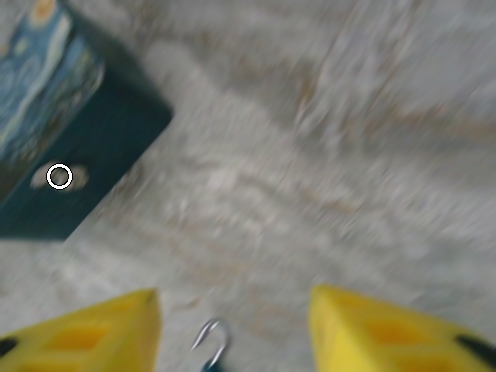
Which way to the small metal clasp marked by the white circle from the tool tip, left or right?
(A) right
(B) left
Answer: B
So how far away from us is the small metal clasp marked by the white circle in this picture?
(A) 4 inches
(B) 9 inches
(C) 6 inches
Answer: B
